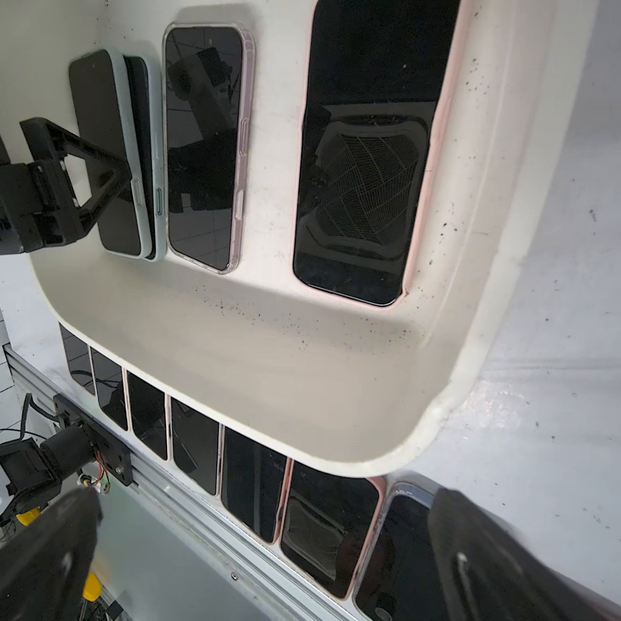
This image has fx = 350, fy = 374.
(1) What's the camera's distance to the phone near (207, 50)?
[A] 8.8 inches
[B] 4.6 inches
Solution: A
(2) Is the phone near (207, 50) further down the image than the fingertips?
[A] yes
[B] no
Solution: B
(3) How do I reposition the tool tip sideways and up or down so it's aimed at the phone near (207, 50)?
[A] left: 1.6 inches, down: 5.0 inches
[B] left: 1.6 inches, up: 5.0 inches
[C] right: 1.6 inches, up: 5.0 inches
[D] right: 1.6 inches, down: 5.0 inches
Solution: B
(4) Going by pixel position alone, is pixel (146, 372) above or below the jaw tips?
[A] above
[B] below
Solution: A
